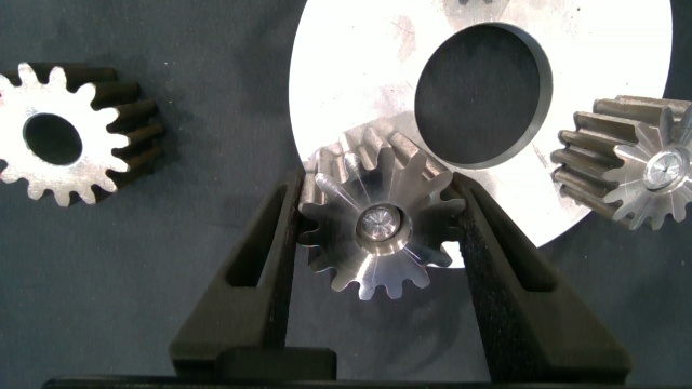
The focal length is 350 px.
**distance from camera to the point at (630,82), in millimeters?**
130 millimeters

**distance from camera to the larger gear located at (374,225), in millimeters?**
105 millimeters

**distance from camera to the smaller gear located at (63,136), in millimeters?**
105 millimeters

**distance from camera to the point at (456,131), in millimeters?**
133 millimeters

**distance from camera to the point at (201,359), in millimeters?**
63 millimeters

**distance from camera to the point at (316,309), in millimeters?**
156 millimeters

